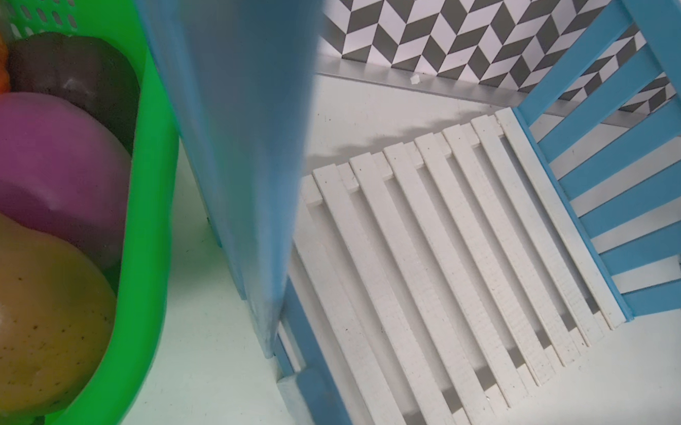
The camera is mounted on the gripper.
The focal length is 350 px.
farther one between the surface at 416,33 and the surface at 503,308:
The surface at 416,33
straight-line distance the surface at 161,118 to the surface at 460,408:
26 cm
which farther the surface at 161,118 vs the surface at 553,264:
The surface at 553,264
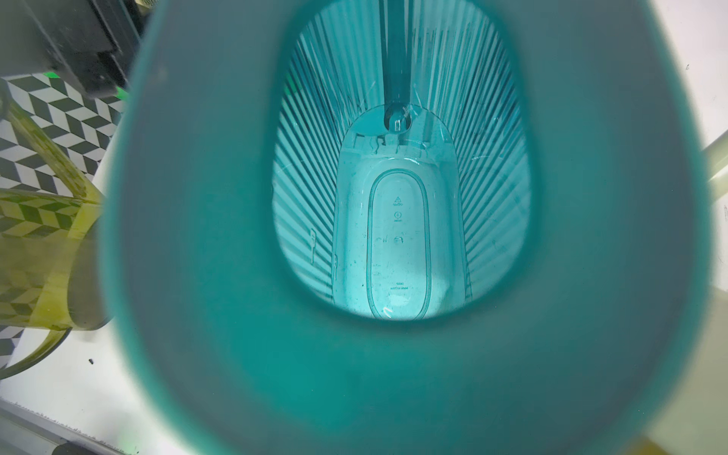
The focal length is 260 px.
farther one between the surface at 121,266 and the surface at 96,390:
The surface at 96,390
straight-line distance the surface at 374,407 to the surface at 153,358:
6 cm
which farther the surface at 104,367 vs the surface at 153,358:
The surface at 104,367
